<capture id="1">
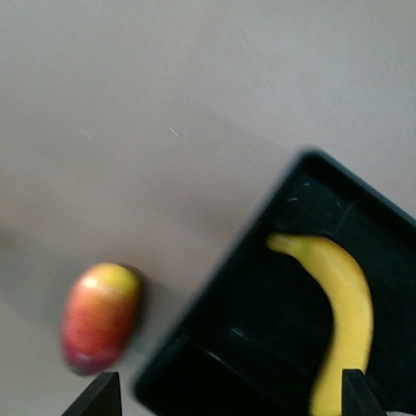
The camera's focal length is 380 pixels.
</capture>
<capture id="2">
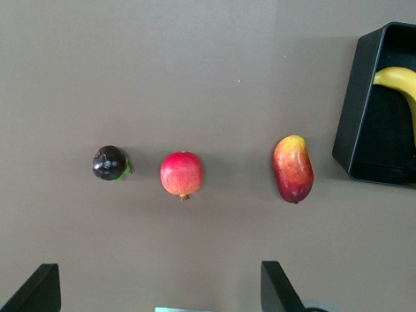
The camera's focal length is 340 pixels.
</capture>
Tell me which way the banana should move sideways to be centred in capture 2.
left
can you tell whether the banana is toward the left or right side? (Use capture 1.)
right
